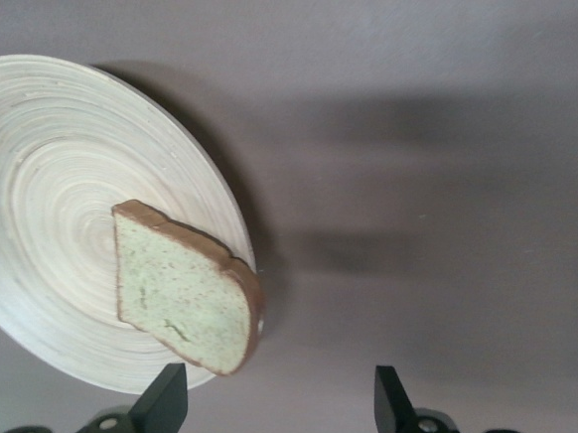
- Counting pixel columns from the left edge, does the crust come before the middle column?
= yes
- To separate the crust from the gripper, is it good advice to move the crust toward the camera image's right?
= no
